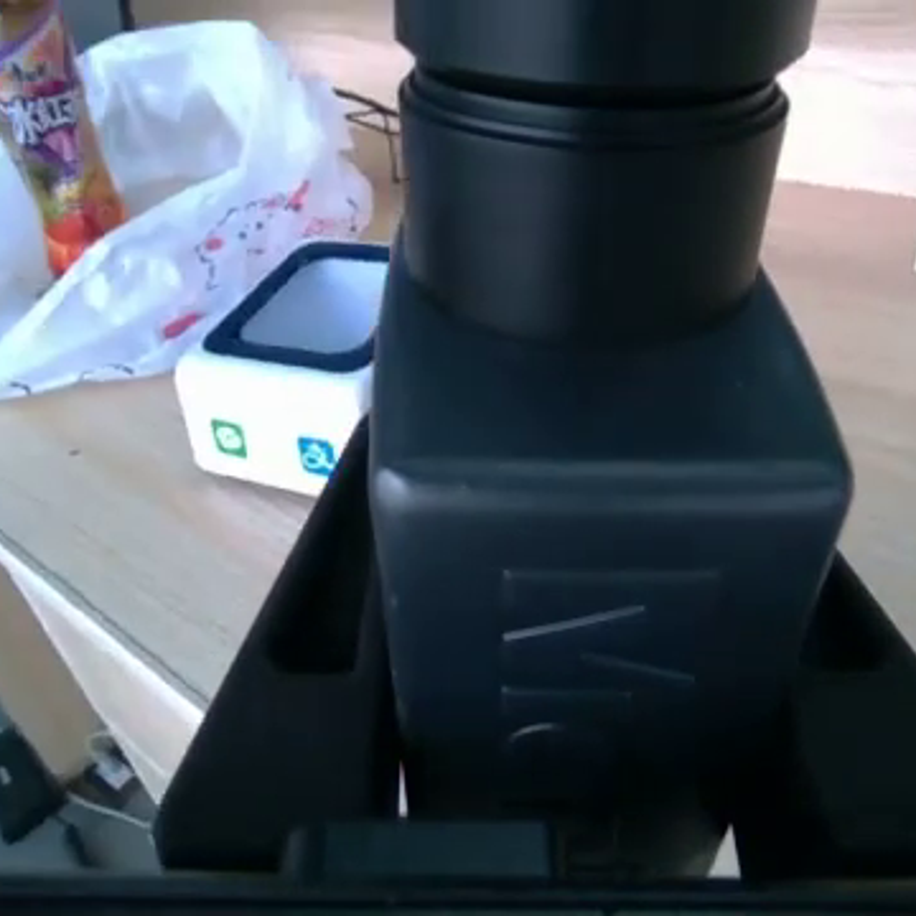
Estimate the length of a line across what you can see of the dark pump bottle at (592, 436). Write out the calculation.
True size ≈ 3.5 cm
Opposite edges: (372, 436), (838, 436)
Apparent size = 838 - 372 = 466 px
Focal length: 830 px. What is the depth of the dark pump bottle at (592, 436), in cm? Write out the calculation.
Depth = focal length × true size / apparent size = 830 × 3.5 / 466 = 6.2 cm
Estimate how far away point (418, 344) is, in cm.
7.0
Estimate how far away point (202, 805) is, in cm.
6.8
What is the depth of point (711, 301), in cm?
6.9
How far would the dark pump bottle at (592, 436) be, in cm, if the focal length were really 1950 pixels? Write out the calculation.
Depth = focal length × true size / apparent size = 1950 × 3.5 / 466 = 14.6 cm
